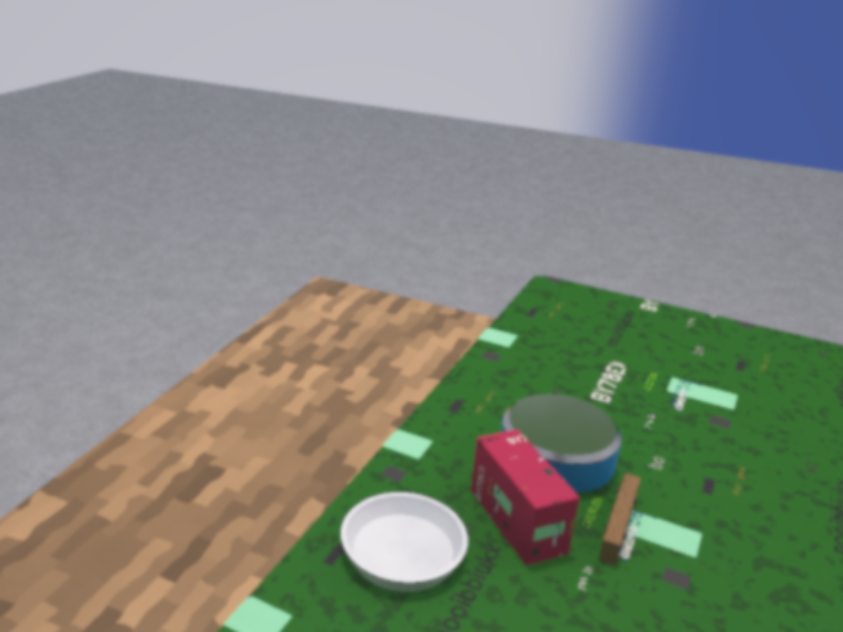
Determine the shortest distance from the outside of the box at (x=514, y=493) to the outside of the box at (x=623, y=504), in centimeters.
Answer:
1.8 cm
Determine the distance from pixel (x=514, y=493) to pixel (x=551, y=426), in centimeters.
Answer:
9.2 cm
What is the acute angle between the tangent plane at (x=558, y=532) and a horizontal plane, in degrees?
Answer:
90 degrees
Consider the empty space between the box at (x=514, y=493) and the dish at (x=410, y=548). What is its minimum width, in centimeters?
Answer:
2.9 cm
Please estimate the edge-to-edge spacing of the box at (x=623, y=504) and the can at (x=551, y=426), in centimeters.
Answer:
1.0 cm
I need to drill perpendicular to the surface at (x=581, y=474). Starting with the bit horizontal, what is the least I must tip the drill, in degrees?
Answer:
0 degrees
